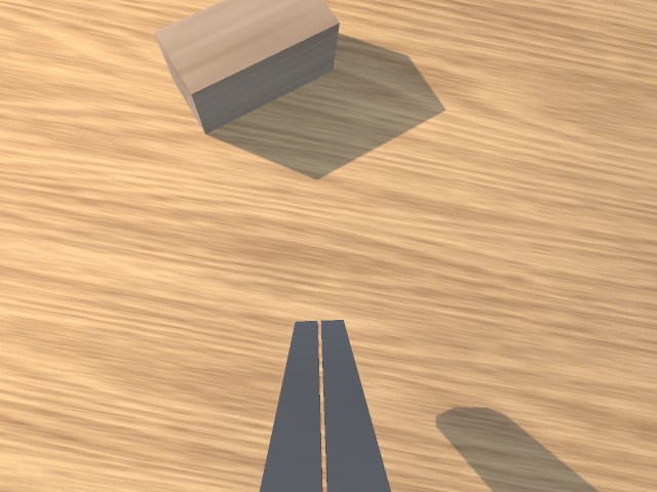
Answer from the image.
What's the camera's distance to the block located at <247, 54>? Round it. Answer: Looks like 0.15 m.
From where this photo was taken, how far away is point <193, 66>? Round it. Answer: Depth: 0.15 m.
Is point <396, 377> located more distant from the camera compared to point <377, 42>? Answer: No.
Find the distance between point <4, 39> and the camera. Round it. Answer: Around 0.17 m.
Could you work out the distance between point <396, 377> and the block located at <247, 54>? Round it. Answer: Looks like 0.10 m.
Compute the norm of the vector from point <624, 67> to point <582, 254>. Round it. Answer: About 0.07 m apart.
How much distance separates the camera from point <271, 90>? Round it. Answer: It's about 0.17 m away.
